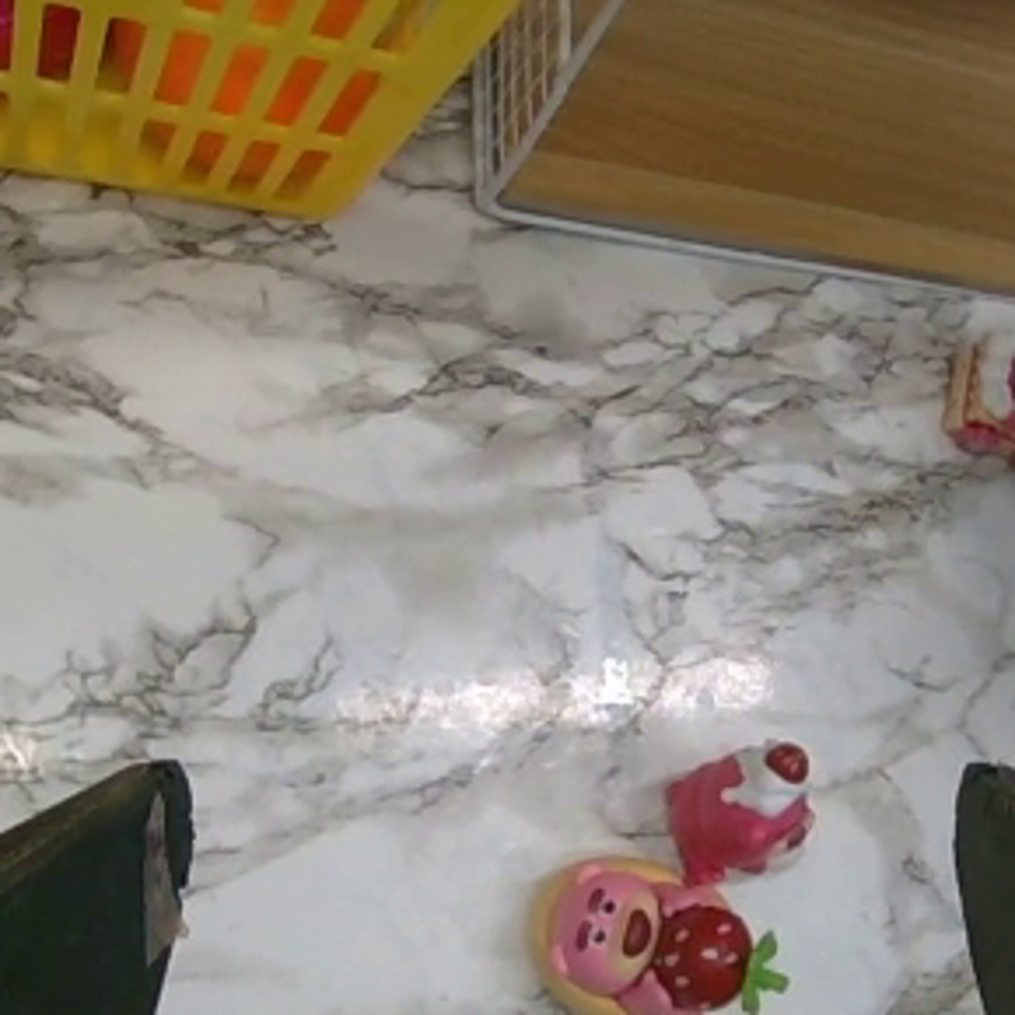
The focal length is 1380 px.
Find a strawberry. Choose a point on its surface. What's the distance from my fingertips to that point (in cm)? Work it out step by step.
Where the fingertips would meet: pixel (566, 799), depth ~ 14.9 cm
Strawberry: pixel (712, 967), depth ~ 40.1 cm
Forward = object depth - fingertip depth = 40.1 - 14.9 = 25.2 cm
Right of the fingertips ~ 3.2 cm
Down from the fingertips ~ 8.1 cm
Total distance = sqrt(forward**2 + right**2 + down**2) = sqrt(25.2**2 + 3.2**2 + 8.1**2) = 26.7 cm
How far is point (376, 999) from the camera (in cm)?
41.2
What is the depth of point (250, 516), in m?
0.426
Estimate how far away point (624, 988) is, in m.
0.410
